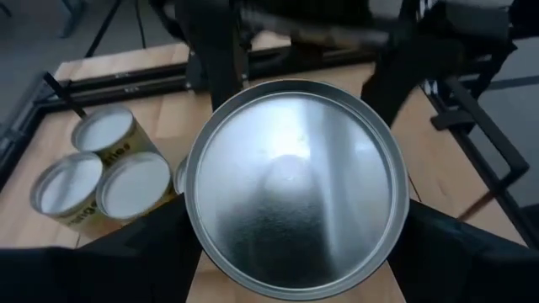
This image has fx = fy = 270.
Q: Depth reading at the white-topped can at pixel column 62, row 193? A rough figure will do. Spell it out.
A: twenty-four centimetres
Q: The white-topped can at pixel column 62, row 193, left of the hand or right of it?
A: left
